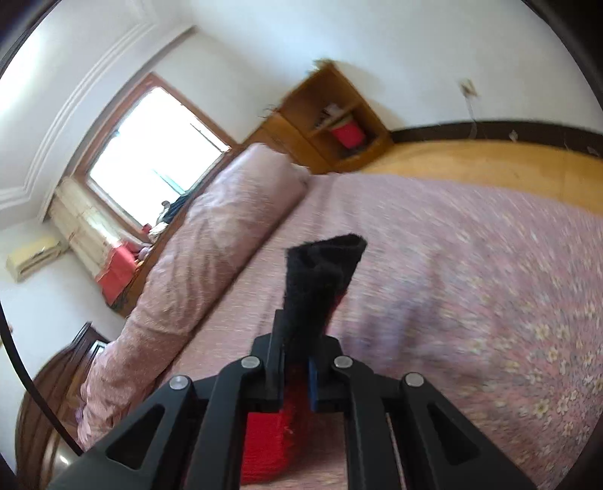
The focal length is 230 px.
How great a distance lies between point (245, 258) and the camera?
0.53 metres

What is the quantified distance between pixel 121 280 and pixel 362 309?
276.3 cm

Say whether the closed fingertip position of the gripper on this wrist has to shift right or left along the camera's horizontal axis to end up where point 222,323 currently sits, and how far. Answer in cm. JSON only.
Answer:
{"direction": "left", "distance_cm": 13.6}

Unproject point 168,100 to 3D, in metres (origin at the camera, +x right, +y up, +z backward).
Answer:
(-1.438, 1.836, -1.955)

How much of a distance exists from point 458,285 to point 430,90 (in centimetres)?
131.4

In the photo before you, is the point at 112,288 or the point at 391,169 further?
the point at 112,288

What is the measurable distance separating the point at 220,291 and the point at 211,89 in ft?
8.36

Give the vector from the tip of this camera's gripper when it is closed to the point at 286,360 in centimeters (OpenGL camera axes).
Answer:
(-0.3, -0.6, 4.0)

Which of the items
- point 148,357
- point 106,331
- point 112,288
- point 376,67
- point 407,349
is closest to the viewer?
point 407,349

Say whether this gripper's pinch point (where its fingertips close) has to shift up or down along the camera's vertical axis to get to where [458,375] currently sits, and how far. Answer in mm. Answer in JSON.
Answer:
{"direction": "down", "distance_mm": 38}

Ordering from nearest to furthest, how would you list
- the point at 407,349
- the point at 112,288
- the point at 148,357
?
the point at 407,349 < the point at 148,357 < the point at 112,288

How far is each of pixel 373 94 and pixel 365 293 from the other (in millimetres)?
1575

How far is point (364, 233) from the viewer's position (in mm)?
269

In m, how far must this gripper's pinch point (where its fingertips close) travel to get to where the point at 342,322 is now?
0.09

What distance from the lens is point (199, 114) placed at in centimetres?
206.0

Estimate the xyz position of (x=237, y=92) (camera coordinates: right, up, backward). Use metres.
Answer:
(-0.601, 1.838, -2.048)

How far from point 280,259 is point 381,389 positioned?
14.07 inches

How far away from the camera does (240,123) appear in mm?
2205

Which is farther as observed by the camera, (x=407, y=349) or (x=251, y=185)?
(x=251, y=185)

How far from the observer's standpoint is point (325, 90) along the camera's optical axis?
143.8 cm

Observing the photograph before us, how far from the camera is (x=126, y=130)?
1952 millimetres

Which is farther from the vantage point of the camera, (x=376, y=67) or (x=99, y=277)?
(x=99, y=277)

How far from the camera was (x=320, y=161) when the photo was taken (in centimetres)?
179.2

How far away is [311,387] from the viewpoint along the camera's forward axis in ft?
0.23

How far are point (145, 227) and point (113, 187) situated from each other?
734 mm

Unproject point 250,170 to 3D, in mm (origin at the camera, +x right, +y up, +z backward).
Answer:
(-101, 217, -541)

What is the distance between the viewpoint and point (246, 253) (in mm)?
523
